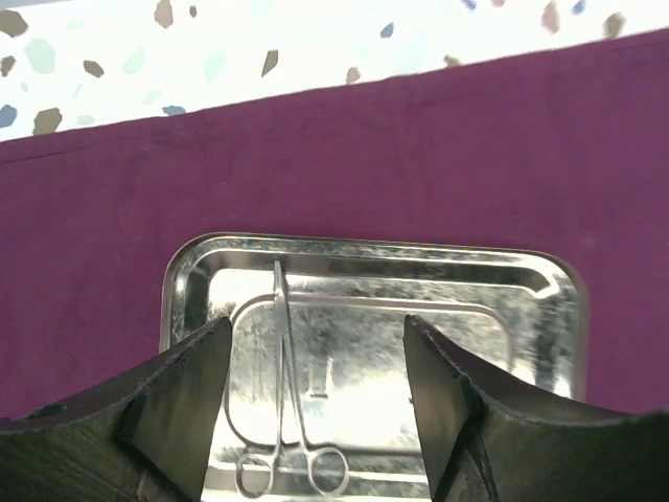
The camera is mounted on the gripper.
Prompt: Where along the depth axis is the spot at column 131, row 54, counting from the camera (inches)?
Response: Roughly 9.7 inches.

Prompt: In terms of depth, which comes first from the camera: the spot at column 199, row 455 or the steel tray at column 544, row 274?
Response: The spot at column 199, row 455.

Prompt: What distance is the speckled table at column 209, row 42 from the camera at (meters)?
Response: Roughly 0.247 meters.

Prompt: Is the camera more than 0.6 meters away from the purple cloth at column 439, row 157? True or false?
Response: False.

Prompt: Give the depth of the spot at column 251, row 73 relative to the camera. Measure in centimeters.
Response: Roughly 24.7 centimeters.

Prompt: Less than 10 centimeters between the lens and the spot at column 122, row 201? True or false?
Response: False.

